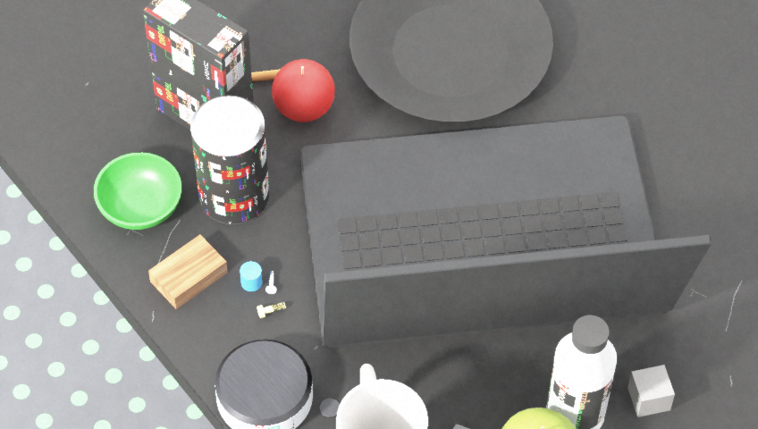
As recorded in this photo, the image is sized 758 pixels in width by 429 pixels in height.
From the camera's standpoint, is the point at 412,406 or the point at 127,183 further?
the point at 127,183

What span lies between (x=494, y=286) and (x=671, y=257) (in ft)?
0.490

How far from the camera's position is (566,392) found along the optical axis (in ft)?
5.841

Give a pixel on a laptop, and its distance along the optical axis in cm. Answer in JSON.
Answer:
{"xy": [486, 217], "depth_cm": 195.0}

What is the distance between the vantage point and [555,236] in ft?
6.362

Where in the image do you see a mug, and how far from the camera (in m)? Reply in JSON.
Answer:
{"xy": [381, 405], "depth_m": 1.779}

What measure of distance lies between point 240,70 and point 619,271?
404 millimetres

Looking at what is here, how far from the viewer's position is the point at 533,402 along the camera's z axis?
1.861m

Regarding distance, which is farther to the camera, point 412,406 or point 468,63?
point 468,63

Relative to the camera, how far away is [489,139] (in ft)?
6.555

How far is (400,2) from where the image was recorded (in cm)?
208.8

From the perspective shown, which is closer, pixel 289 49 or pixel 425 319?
pixel 425 319

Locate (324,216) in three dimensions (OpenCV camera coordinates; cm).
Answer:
(-5.1, 0.2, 195.0)

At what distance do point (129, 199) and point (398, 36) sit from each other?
0.319 meters

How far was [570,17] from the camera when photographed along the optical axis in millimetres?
2093

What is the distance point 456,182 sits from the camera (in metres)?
1.972

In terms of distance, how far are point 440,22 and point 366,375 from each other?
460mm

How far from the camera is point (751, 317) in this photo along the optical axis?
6.264 ft

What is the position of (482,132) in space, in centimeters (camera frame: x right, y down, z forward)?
(9.9, -7.8, 200.2)
